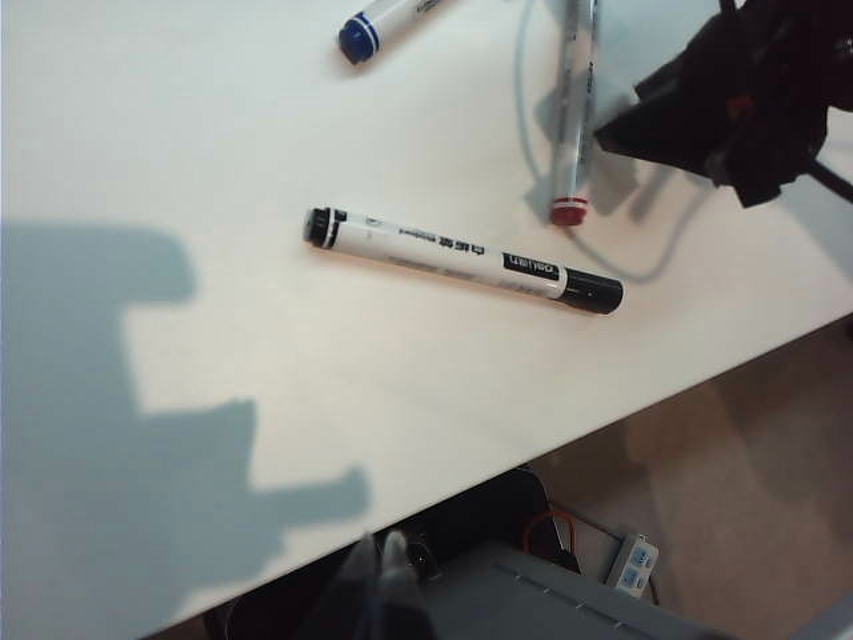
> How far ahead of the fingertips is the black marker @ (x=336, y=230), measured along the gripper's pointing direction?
Still 15.3 centimeters.
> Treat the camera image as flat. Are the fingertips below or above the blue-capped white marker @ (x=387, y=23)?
The fingertips appear below the blue-capped white marker @ (x=387, y=23) in the camera image.
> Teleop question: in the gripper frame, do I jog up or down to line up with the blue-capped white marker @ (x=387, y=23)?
For pointing at the blue-capped white marker @ (x=387, y=23), the required vertical shift in gripper coordinates is up.
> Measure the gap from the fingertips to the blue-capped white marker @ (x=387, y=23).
The blue-capped white marker @ (x=387, y=23) is 21.8 centimeters away.
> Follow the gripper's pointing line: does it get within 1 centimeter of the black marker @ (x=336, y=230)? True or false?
False.
